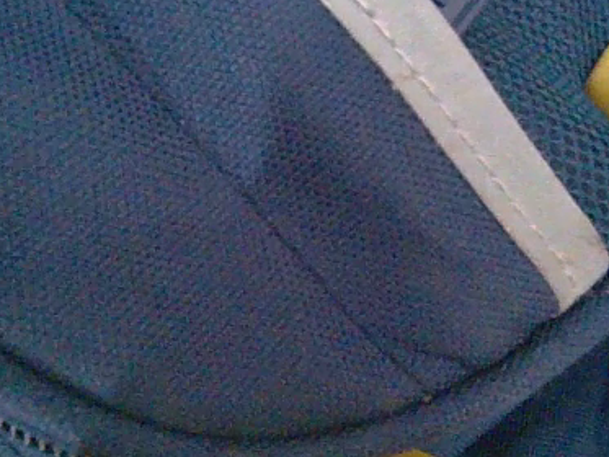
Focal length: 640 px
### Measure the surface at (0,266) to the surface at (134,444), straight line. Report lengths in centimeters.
About 2.6 centimeters.

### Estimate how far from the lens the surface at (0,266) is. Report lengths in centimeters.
About 7.4 centimeters.

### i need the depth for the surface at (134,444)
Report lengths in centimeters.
About 7.4 centimeters.

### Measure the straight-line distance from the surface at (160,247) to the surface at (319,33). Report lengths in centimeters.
About 3.2 centimeters.

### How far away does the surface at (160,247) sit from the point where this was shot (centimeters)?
About 7.6 centimeters.

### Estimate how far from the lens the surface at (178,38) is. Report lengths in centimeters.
About 7.5 centimeters.

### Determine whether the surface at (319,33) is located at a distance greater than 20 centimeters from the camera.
No.

